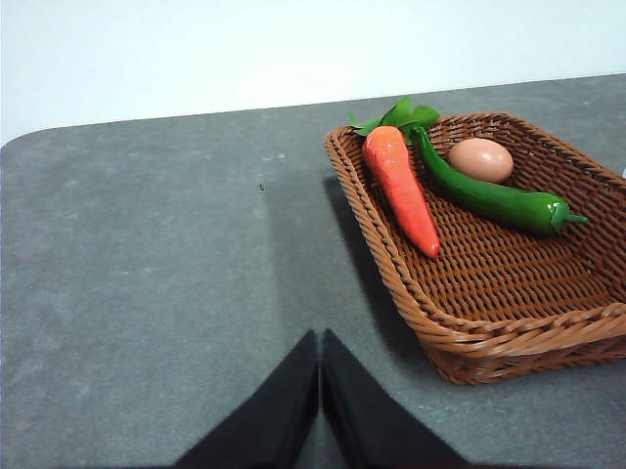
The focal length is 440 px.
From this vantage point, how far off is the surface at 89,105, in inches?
Its depth is about 27.1 inches.
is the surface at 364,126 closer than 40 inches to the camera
yep
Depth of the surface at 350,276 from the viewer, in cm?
I'd say 34.4 centimetres.
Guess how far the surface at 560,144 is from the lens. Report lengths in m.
The surface at 560,144 sits about 0.386 metres away.
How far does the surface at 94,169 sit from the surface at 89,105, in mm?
They're about 199 millimetres apart.
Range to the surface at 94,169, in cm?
About 55.0 centimetres.
